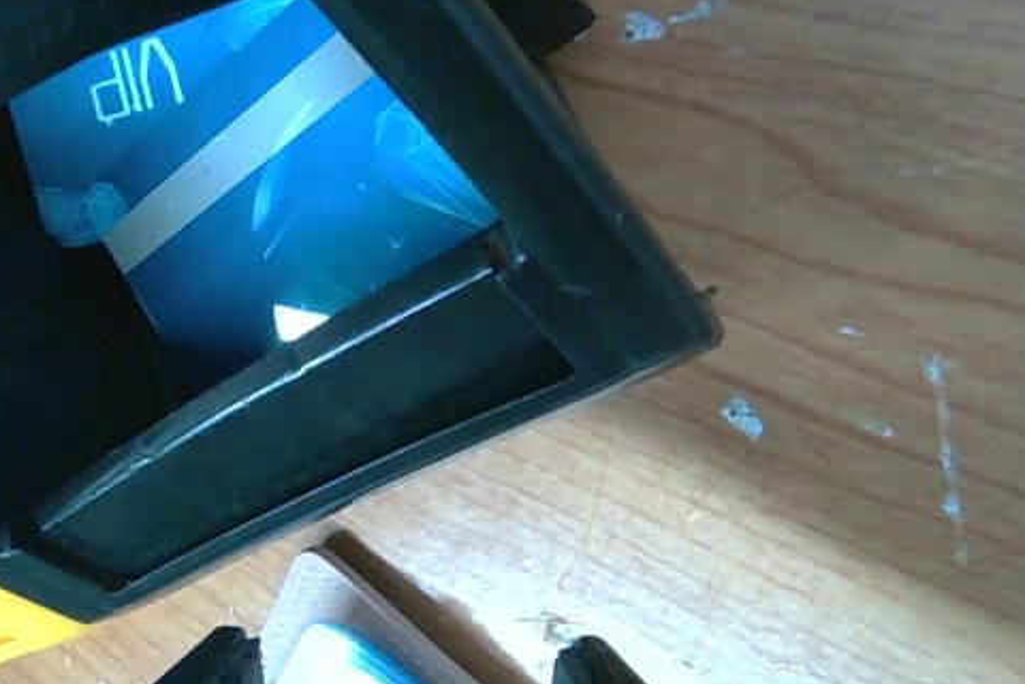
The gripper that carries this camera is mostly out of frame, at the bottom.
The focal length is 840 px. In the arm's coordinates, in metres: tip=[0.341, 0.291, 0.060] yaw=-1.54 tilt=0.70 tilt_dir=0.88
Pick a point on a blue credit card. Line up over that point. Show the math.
Blue credit card: at (259, 182)
Spot straight below the gripper: (573, 569)
Error right in the picture ≈ -0.049 m
Error up in the picture ≈ 0.065 m
Picture right, in the arm's axes = (cos(yaw), sin(yaw)) = (cos(-1.54), sin(-1.54)) = (0.031, -1.000)
Picture up, in the arm's axes = (-sin(yaw), cos(yaw)) = (1.000, 0.031)
Move = error right × picture right + error up × picture up = -0.049 × (0.031, -1.000) + 0.065 × (1.000, 0.031) = (0.063, 0.051) m
New position = tip + move = (0.341, 0.291) + (0.063, 0.051) = (0.404, 0.342) m
Length of the move = √(0.063² + 0.051²) = 0.081 m
Lined up to begin with (within 0.02 m)? 0.081 ≥ 0.02, so no
